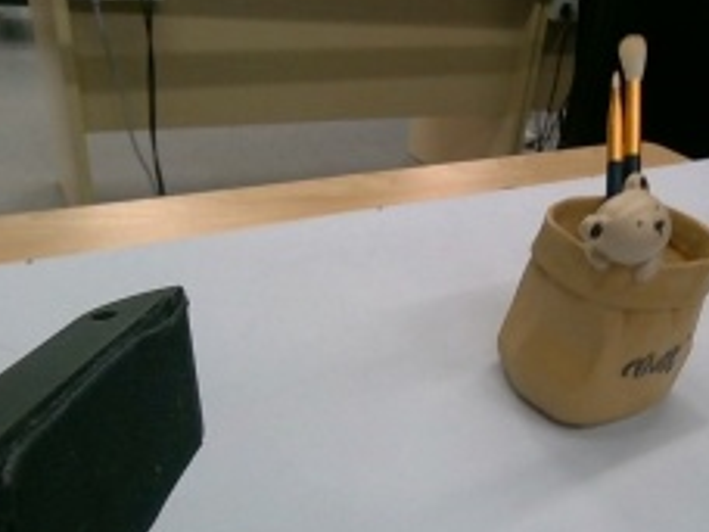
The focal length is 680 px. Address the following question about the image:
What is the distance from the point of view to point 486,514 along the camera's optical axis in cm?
22.9

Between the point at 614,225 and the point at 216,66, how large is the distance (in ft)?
4.827

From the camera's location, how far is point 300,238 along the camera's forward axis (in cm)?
40.3

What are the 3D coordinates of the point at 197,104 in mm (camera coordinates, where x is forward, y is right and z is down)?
(1597, -342, -360)

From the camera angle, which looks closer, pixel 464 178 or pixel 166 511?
pixel 166 511

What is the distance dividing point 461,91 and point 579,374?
1.748 metres

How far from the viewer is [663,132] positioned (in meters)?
1.398

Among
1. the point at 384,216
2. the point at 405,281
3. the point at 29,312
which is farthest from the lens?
the point at 384,216

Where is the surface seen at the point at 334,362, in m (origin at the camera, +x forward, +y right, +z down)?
(0.303, -0.008, 0.043)

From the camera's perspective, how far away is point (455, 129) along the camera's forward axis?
221.1 cm

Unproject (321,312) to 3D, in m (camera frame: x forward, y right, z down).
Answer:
(0.337, -0.015, 0.023)

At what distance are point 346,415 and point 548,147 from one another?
1.914 metres

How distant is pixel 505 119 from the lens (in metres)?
2.020

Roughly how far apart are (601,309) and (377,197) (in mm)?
288

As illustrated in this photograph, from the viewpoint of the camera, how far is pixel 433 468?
0.248m

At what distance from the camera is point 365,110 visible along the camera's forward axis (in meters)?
1.802

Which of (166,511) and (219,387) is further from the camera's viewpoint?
(219,387)

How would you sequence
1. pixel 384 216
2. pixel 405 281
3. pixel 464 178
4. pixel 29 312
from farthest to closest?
pixel 464 178
pixel 384 216
pixel 405 281
pixel 29 312

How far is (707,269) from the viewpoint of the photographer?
0.808ft

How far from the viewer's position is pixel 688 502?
0.774ft

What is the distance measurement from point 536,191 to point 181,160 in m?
1.958

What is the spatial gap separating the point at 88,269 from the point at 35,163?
205.8 cm
